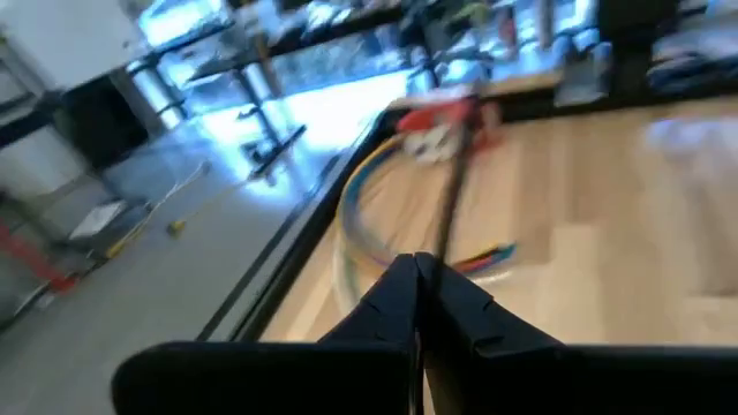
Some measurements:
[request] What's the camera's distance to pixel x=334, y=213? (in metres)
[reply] 0.513 m.
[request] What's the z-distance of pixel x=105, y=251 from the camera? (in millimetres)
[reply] 2617 mm.
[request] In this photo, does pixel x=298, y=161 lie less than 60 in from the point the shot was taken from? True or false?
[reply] False.
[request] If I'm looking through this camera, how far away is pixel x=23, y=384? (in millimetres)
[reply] 1790 mm.
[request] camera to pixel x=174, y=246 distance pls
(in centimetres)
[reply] 240.7 cm.
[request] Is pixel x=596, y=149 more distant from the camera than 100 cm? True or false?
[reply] False.
